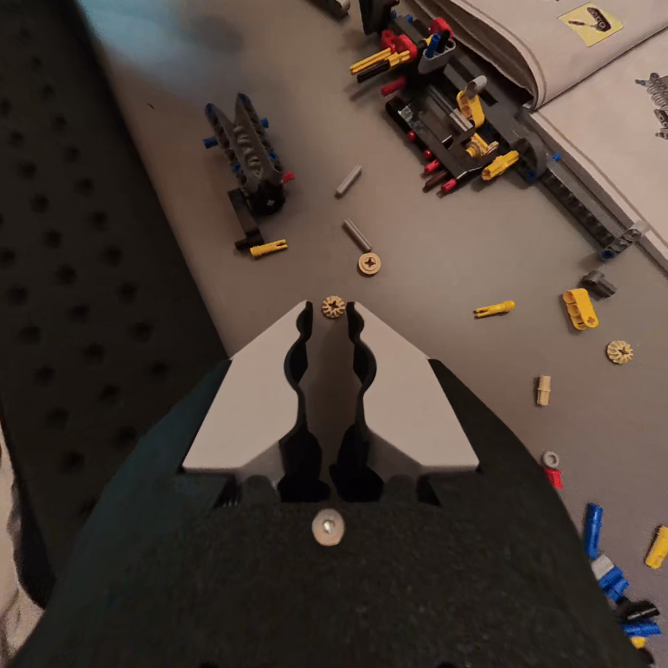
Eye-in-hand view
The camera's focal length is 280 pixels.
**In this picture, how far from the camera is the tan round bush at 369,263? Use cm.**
Close to 16.5 cm.

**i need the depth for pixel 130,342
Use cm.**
Around 13.4 cm.

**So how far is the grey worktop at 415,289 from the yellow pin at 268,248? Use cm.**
Straight line: 8.8 cm.

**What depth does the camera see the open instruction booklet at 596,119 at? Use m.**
Approximately 0.179 m.

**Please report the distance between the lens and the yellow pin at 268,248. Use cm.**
The depth is 16.1 cm.

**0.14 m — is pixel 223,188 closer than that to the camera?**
No

